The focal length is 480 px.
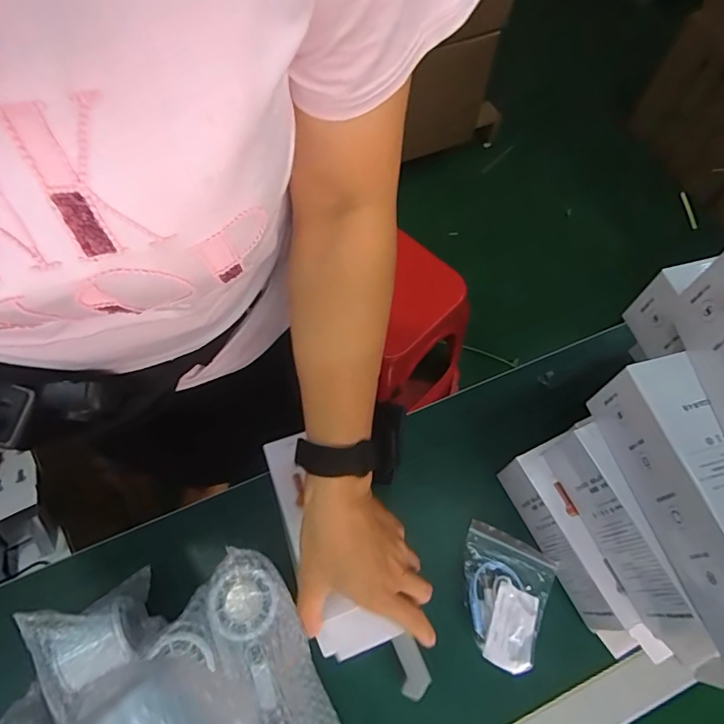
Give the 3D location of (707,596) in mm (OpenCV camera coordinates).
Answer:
(228, 154, 314)

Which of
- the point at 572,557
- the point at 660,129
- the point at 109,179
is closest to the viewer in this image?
the point at 109,179

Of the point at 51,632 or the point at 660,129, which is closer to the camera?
the point at 51,632

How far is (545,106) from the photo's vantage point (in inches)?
64.40

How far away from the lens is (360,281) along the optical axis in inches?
13.31

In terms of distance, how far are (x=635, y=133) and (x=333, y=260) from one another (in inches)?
91.96

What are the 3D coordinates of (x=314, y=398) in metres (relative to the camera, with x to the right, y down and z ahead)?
(-0.036, 0.028, 0.363)

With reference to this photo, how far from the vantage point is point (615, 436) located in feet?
1.231

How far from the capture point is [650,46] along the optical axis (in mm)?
2156

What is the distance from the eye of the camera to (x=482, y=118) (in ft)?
5.730

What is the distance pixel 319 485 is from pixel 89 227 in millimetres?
247

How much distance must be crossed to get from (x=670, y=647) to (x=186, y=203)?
1.548 ft

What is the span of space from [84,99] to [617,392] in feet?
1.200

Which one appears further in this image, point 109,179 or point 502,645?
point 502,645

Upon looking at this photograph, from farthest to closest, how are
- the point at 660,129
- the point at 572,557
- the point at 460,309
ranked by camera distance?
the point at 660,129 → the point at 460,309 → the point at 572,557

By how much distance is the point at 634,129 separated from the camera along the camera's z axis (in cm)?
211.0

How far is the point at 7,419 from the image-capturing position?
1.129 feet

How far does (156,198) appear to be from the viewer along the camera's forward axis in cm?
17.4

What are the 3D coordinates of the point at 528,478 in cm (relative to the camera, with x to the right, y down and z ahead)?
(15.6, 11.0, 44.9)

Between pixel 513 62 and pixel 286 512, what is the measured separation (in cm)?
179.2

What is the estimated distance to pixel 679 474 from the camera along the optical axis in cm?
31.5

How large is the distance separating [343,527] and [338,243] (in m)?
0.210

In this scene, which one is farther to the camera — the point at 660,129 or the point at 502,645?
the point at 660,129
